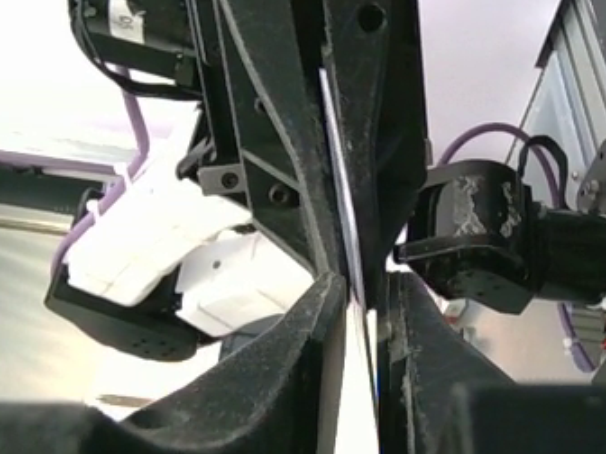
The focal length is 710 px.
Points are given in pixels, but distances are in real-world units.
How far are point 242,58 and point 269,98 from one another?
0.016 m

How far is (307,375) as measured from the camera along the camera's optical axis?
0.315 feet

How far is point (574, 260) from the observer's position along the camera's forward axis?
0.432 m

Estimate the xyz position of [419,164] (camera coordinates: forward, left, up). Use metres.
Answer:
(0.228, -0.038, 0.020)

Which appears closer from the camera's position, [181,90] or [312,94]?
[312,94]

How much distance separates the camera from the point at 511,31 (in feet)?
2.201

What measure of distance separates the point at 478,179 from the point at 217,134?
0.232 m

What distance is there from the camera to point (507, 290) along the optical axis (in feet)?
1.391

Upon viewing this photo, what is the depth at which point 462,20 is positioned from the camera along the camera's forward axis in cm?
67.1

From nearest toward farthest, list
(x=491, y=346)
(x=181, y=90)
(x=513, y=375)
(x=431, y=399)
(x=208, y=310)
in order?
(x=431, y=399)
(x=181, y=90)
(x=208, y=310)
(x=513, y=375)
(x=491, y=346)

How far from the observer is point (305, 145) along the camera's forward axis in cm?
18.1

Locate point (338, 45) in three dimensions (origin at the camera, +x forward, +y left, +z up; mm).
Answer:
(191, -10, 49)

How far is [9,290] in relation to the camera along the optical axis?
3019 millimetres

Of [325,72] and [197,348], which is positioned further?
[197,348]

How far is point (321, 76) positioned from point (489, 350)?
63.9 cm

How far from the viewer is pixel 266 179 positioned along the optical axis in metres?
0.232

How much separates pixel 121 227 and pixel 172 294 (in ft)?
0.282

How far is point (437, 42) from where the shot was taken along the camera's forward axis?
0.696 metres

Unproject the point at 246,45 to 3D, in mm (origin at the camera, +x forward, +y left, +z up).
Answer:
(195, 15, 49)

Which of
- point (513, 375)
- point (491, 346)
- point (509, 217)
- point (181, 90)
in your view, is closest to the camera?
point (181, 90)

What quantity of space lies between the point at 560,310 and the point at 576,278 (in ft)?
0.370

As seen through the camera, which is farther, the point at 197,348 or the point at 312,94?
the point at 197,348

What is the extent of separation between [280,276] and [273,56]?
0.996ft
